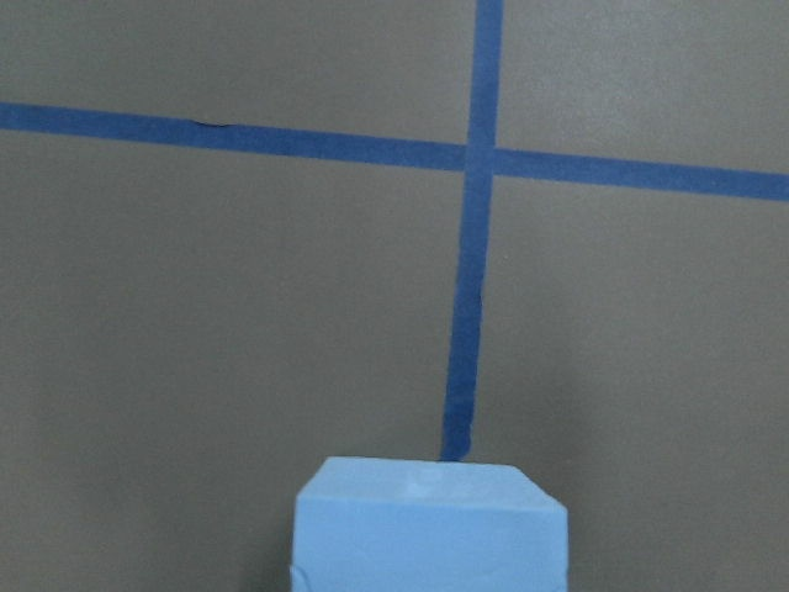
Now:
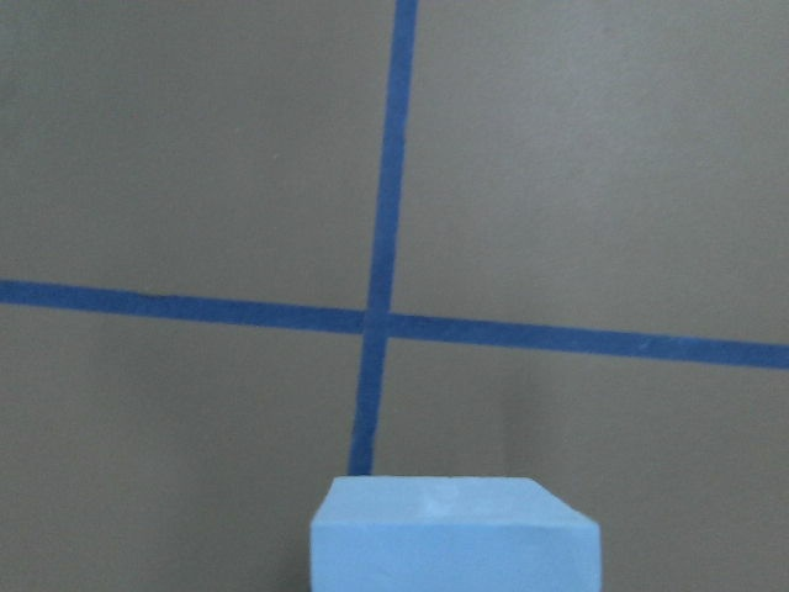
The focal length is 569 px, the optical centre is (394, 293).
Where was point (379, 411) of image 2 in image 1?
[484, 259]
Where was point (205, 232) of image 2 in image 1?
[274, 53]
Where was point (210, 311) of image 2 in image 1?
[282, 143]
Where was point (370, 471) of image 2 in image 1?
[475, 327]
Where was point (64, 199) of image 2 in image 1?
[104, 13]
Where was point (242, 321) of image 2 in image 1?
[320, 155]
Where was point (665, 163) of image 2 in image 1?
out of view
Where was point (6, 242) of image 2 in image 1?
[35, 62]
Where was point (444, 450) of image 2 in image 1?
[562, 304]
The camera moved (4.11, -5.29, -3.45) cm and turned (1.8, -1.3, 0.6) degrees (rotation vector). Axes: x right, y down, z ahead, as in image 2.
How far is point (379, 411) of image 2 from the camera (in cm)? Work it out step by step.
Match in image 1: (484, 259)
Lens distortion: small
Corrected for the turn = (484, 259) rotated by (-1.8, 1.3, -0.6) degrees = (497, 276)
Disparity in y = 276 − 411 = -135 px
Pixels from centre = 276 − 293 = -17 px
Depth = (focal length × move down − pixels from centre × move ahead) / disparity = (569 × (-5.29) − (-17) × (-3.45)) / (-135) = (-3010.01 − 58.65) / (-135) = -3068.66 / (-135) = 22.7 cm
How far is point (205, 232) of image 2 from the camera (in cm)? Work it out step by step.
Match in image 1: (274, 53)
Lens distortion: small
Corrected for the turn = (274, 53) rotated by (-1.8, 1.3, -0.6) degrees = (286, 76)
Disparity in y = 76 − 232 = -156 px
Pixels from centre = 76 − 293 = -217 px
Depth = (focal length × move down − pixels from centre × move ahead) / disparity = (569 × (-5.29) − (-217) × (-3.45)) / (-156) = (-3010.01 − 748.65) / (-156) = -3758.66 / (-156) = 24.1 cm
